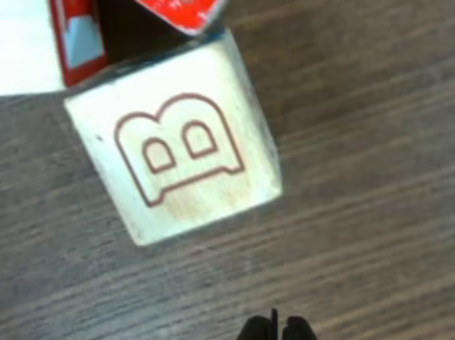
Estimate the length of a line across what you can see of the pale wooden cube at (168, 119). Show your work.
Physical size ≈ 3.0 cm
Edges: (146, 64), (211, 221)
Size in pixels = √((211 - 146)² + (221 - 64)²) = 170 px
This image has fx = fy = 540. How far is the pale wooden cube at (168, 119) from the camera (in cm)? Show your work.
Distance from the camera = focal length · physical size / size in pixels = 540 · 3.0 / 170 = 9.5 cm
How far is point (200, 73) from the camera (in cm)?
9.0
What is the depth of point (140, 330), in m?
0.138
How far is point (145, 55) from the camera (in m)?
0.118
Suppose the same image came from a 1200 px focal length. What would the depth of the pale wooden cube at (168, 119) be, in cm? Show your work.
Distance from the camera = focal length · physical size / size in pixels = 1200 · 3.0 / 170 = 21.2 cm
